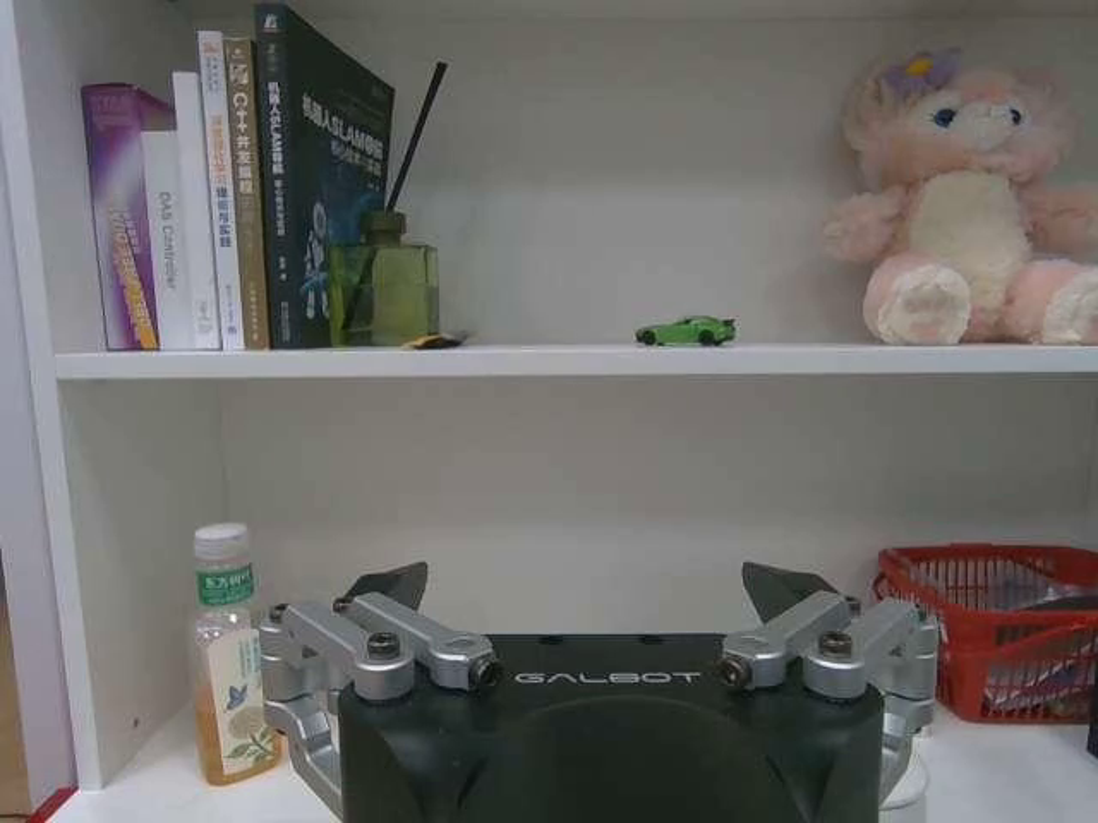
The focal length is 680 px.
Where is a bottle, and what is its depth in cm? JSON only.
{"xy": [237, 744], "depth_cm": 53.3}
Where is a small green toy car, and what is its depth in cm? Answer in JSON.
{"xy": [699, 330], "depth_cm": 54.1}
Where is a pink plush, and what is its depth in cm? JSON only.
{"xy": [958, 146], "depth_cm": 58.5}
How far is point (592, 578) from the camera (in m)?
0.756
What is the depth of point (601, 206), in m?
0.699
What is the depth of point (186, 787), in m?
0.533
